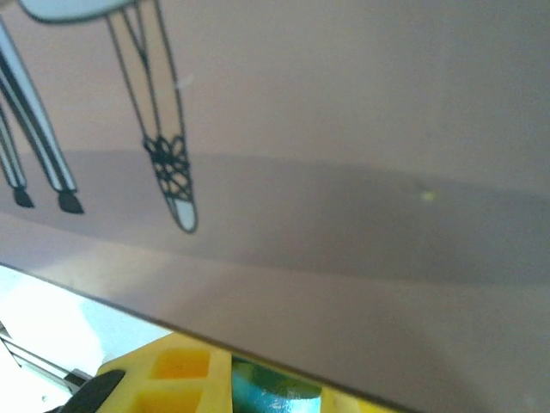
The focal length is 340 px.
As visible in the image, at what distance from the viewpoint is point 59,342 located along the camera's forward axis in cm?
38.6

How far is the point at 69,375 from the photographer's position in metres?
0.42

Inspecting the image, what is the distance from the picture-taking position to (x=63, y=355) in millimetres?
407
